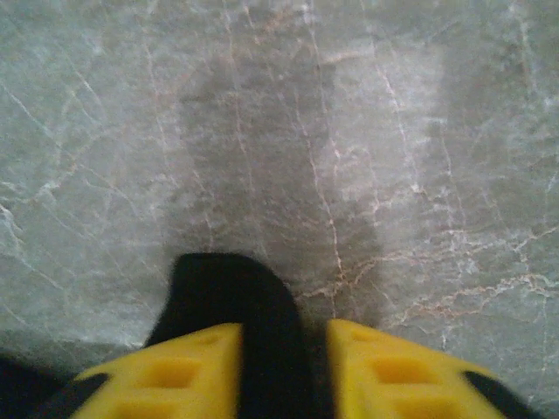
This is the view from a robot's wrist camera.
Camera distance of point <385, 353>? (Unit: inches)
Close to 2.8 in.
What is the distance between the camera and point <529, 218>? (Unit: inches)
Roughly 3.4 in from the viewpoint.
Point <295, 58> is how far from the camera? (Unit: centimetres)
I'd estimate 7.4 cm.
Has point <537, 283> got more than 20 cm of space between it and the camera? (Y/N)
N.
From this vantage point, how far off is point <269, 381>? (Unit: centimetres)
9.2 cm, roughly.
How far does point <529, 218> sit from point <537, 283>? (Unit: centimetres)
I'd say 2.0 cm.
